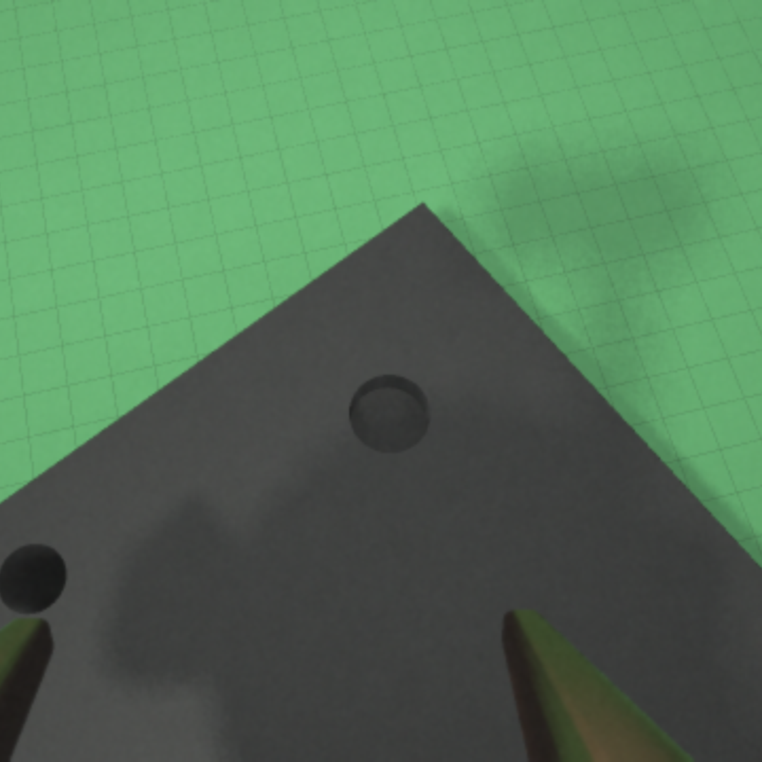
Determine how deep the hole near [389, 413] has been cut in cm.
1.0 centimeters.
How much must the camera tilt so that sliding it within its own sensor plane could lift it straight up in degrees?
72 deg.
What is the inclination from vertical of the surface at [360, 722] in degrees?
90 deg.
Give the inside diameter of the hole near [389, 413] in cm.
1.8 centimeters.
